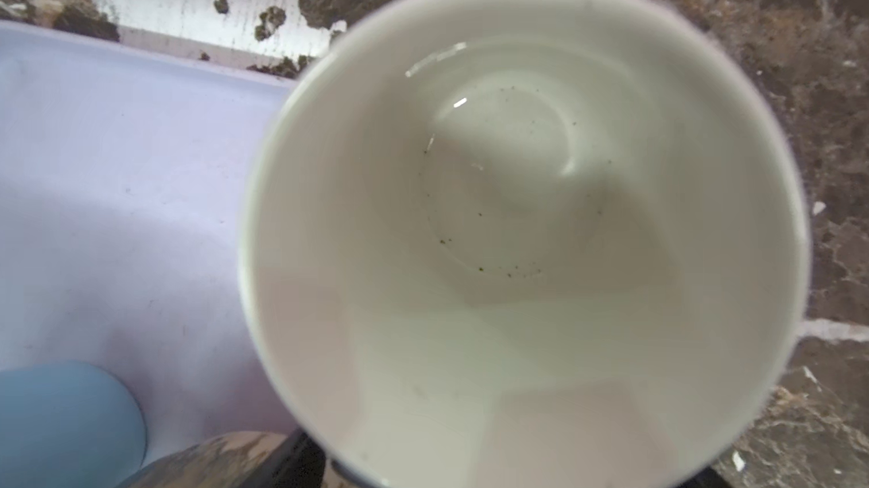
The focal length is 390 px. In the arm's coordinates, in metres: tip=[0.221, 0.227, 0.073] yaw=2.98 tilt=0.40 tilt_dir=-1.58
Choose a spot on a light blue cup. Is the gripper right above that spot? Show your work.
Light blue cup: at (41, 432)
Where the gripper would land: (484, 345)
Offset right in the image ~ -0.151 m
Offset up in the image ~ -0.020 m
Image right, in the arm's axes = (cos(yaw), sin(yaw)) = (cos(2.98), sin(2.98)) = (-0.987, 0.161)
Image up, in the arm's axes = (-sin(yaw), cos(yaw)) = (-0.161, -0.987)
Move = offset right * image right + offset up * image up = -0.151 * (-0.987, 0.161) + (-0.020) * (-0.161, -0.987) = (0.152, -0.005) m
Target = tip + move = (0.221, 0.227) + (0.152, -0.005) = (0.373, 0.222) m
Length of the move = sqrt(0.152**2 + (-0.005)**2) = 0.152 m
Lined up (within 0.02 m)? 0.152 >= 0.02, so no
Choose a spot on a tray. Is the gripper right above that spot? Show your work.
Tray: at (94, 143)
Where the gripper would land: (484, 345)
Offset right in the image ~ -0.158 m
Offset up in the image ~ 0.077 m
Image right, in the arm's axes = (cos(yaw), sin(yaw)) = (cos(2.98), sin(2.98)) = (-0.987, 0.161)
Image up, in the arm's axes = (-sin(yaw), cos(yaw)) = (-0.161, -0.987)
Move = offset right * image right + offset up * image up = -0.158 * (-0.987, 0.161) + 0.077 * (-0.161, -0.987) = (0.144, -0.101) m
Target = tip + move = (0.221, 0.227) + (0.144, -0.101) = (0.365, 0.126) m
Length of the move = sqrt(0.144**2 + (-0.101)**2) = 0.176 m
Lined up (within 0.02 m)? 0.176 >= 0.02, so no
